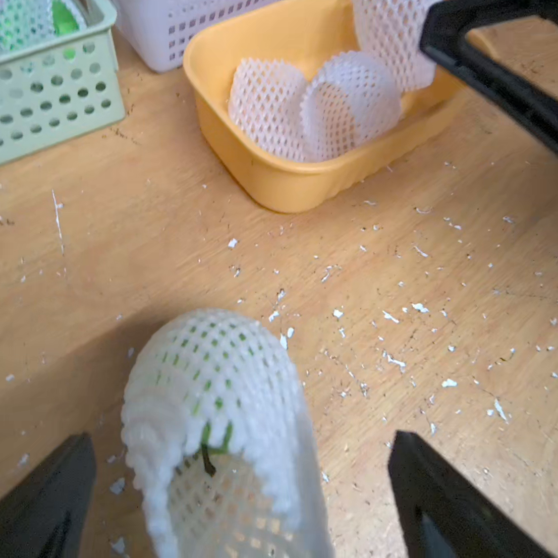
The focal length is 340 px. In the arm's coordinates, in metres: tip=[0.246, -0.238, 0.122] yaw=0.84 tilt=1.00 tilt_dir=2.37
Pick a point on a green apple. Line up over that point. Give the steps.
Green apple: pixel (217, 436)
Going straight down, the gripper lands at: (231, 455)
Offset right in the picture ~ -0.004 m
Offset up in the picture ~ 0.006 m
Picture right, in the arm's axes = (cos(yaw), sin(yaw)) = (cos(0.84), sin(0.84)) = (0.667, 0.745)
Picture up, in the arm's axes = (-sin(yaw), cos(yaw)) = (-0.745, 0.667)
Move = offset right * picture right + offset up * picture up = -0.004 * (0.667, 0.745) + 0.006 * (-0.745, 0.667) = (-0.007, 0.001) m
New position = tip + move = (0.246, -0.238) + (-0.007, 0.001) = (0.239, -0.237) m
Distance to move = sqrt((-0.007)**2 + 0.001**2) = 0.007 m
Lined up already (within 0.02 m)? 0.007 < 0.02, so yes
